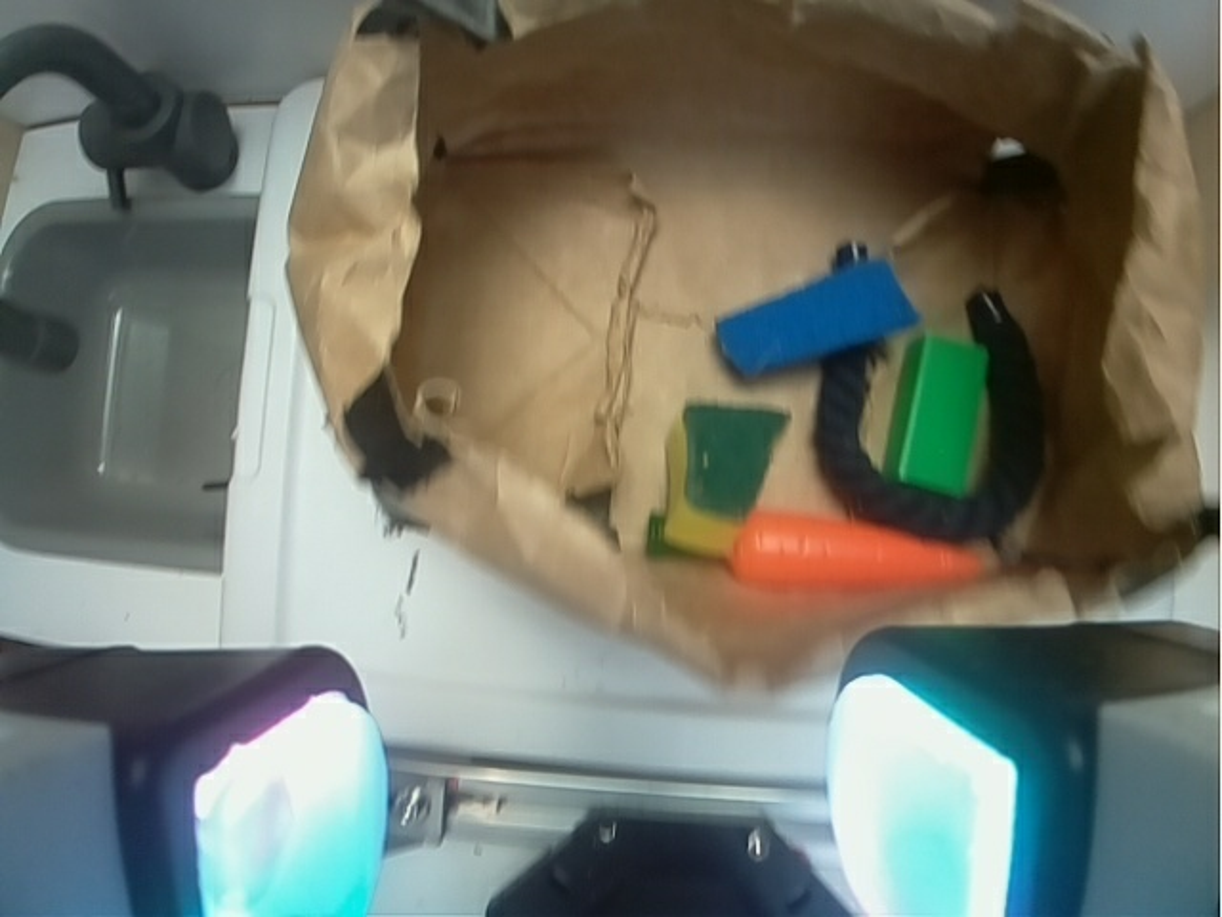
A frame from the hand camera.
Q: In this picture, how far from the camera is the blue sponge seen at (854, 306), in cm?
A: About 23.4cm from the camera.
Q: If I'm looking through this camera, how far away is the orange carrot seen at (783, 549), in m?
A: Roughly 0.238m.
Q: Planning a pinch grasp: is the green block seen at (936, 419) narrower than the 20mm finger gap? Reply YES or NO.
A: NO
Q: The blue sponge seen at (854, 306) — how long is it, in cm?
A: It comes to about 6.8cm.
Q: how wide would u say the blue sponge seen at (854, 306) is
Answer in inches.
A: My estimate is 1.1in.
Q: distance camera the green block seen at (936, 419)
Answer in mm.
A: Depth: 244mm.
